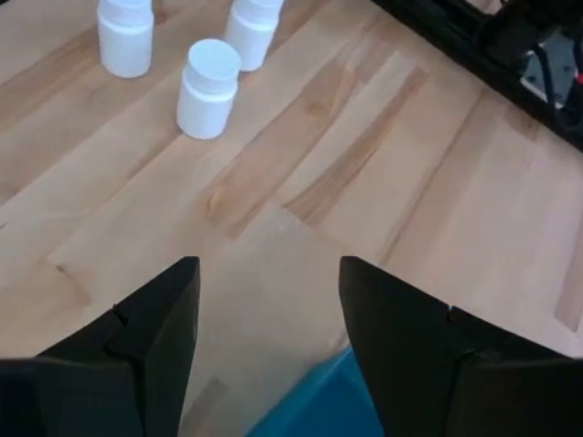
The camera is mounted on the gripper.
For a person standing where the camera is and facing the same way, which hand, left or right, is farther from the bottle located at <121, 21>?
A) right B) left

A) right

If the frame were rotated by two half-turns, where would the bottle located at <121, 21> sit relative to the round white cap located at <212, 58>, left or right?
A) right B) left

B) left

